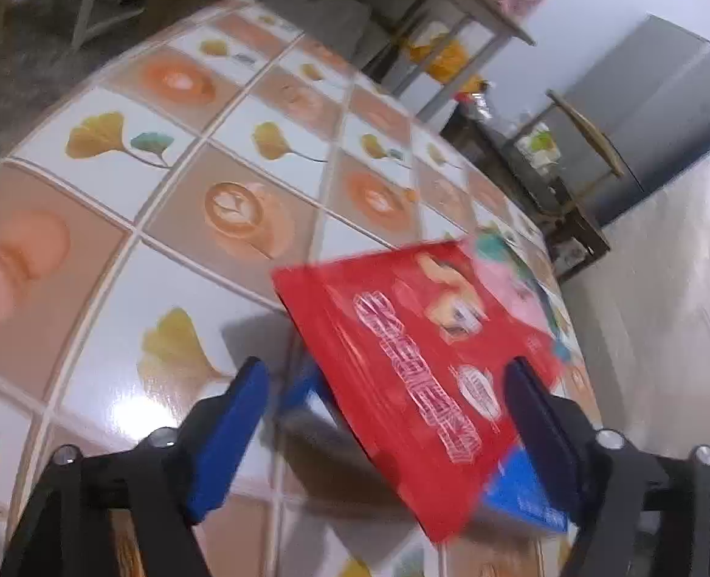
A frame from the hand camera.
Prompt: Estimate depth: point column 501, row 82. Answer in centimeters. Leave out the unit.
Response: 183.0

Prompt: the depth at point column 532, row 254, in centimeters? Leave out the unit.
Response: 49.2

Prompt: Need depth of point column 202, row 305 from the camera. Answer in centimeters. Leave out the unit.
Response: 16.7

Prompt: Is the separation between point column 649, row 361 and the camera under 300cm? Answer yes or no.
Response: Yes

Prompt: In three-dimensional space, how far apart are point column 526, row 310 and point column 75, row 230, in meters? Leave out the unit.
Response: 0.283

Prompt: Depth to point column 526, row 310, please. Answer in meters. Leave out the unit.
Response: 0.253

